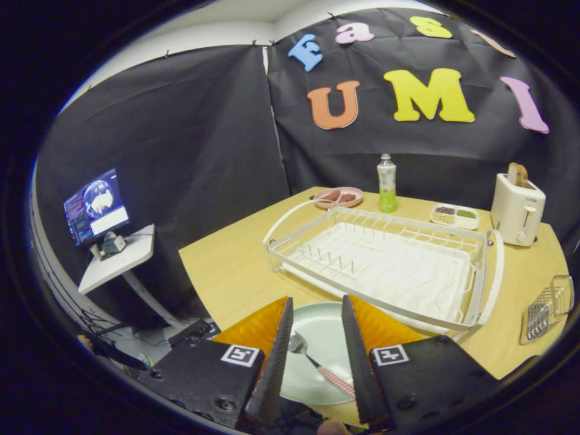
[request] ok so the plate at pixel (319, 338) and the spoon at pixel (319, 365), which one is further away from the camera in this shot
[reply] the plate
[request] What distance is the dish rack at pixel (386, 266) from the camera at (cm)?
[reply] 34.2 cm
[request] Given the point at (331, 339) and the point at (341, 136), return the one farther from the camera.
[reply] the point at (341, 136)
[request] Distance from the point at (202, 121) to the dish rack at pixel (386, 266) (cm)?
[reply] 102.3 cm
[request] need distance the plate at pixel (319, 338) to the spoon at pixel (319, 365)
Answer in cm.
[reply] 5.3 cm
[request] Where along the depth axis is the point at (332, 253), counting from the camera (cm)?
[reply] 43.1 cm
